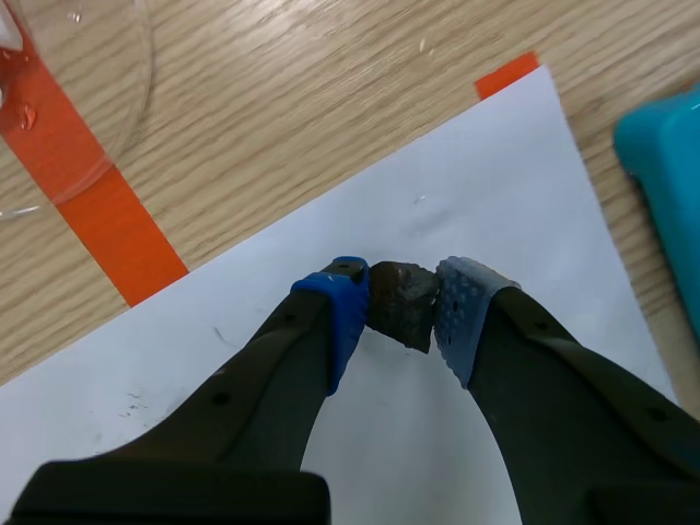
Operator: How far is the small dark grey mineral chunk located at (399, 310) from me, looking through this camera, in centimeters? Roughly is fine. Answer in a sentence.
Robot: In camera coordinates, the small dark grey mineral chunk located at (399, 310) has a depth of 14 cm.
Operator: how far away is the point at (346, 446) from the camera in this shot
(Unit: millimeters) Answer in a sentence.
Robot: In this image, the depth of the point at (346, 446) is roughly 138 mm.
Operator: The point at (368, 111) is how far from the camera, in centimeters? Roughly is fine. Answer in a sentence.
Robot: From the viewpoint of this photo, the point at (368, 111) is 12 cm away.
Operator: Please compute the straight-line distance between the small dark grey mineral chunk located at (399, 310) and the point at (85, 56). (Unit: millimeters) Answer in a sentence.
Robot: The distance separating the small dark grey mineral chunk located at (399, 310) and the point at (85, 56) is roughly 112 mm.
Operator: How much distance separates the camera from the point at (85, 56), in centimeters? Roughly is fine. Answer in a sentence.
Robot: From the viewpoint of this photo, the point at (85, 56) is 11 cm away.
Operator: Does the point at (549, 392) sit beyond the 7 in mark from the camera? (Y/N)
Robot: N.
